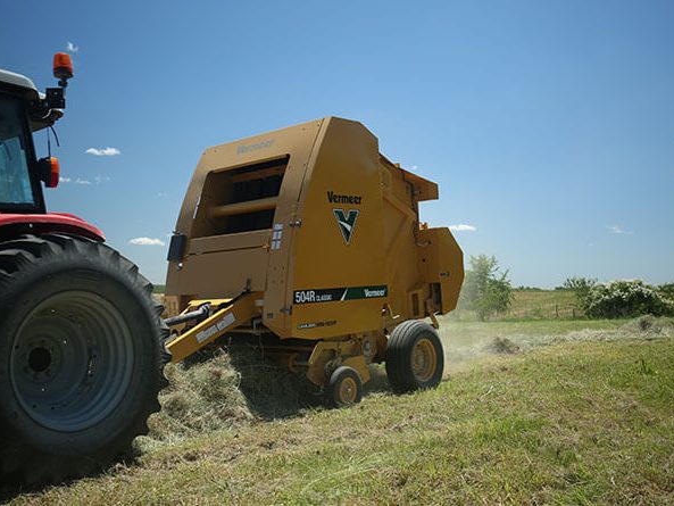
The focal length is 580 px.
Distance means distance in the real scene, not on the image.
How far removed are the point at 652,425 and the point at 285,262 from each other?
367 centimetres

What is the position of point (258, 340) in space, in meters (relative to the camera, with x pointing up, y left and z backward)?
(-1.02, 0.92, -6.81)

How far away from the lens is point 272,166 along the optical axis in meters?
7.24

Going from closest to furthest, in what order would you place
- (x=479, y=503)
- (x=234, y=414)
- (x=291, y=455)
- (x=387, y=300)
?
(x=479, y=503) < (x=291, y=455) < (x=234, y=414) < (x=387, y=300)

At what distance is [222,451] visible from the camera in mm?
4329

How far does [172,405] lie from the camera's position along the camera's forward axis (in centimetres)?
529

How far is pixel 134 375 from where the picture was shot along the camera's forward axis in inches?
156

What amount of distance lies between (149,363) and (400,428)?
223 centimetres

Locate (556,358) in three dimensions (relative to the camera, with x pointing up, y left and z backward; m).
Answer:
(-1.63, -3.39, -9.01)

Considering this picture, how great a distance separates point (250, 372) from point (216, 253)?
156 cm

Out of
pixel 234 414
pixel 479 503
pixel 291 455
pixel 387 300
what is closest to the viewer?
pixel 479 503

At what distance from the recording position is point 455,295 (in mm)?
8819

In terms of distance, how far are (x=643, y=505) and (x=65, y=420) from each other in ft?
11.1

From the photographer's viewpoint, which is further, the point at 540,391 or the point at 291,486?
the point at 540,391

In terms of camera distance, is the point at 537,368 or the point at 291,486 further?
the point at 537,368

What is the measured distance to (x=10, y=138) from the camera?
4334 mm

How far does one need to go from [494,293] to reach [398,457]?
1123 inches

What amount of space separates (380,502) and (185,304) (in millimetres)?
4734

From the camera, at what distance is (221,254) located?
6.92 metres

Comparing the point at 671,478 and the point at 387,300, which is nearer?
the point at 671,478

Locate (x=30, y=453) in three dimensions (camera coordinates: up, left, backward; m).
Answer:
(-1.15, 1.77, -3.36)

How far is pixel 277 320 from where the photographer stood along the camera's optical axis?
241 inches

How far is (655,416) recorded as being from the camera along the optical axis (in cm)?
494
